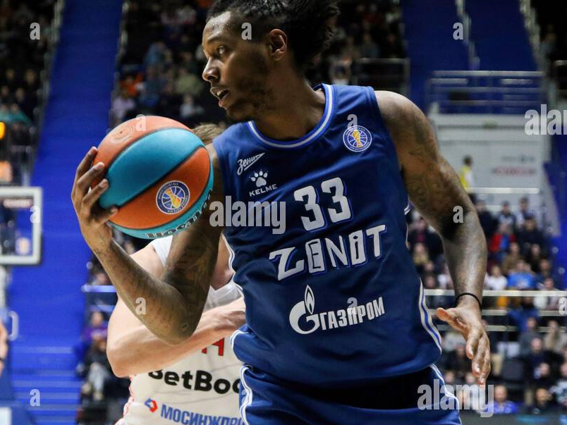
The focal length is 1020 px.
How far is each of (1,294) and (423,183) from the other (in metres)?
9.84

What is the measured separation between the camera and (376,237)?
8.37 ft

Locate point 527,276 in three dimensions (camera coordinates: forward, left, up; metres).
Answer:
(11.80, -2.80, -0.74)

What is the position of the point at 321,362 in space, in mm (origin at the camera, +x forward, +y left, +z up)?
(2497, -93, -370)

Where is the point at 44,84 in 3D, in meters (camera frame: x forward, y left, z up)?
(16.18, 3.82, 2.05)

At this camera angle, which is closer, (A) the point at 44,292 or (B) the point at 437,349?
(B) the point at 437,349

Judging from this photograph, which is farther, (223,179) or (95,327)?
(95,327)

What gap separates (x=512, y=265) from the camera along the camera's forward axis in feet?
38.9

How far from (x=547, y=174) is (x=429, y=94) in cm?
223

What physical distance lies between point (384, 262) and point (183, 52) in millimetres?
13870

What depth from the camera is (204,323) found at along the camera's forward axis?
286 centimetres

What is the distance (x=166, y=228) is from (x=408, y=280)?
0.63 m

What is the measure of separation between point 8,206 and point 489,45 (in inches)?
377

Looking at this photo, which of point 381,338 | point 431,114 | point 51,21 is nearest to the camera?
point 381,338

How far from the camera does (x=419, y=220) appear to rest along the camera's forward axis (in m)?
12.3

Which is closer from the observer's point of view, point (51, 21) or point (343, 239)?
point (343, 239)

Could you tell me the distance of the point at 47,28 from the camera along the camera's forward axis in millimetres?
17099

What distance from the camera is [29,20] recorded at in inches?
666

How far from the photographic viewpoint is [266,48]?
2.64 m

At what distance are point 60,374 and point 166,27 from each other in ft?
23.1

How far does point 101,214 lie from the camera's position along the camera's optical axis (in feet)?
7.88

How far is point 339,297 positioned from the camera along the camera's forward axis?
2.50 meters

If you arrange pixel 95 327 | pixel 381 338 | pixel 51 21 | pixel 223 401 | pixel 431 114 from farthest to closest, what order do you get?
pixel 51 21, pixel 431 114, pixel 95 327, pixel 223 401, pixel 381 338
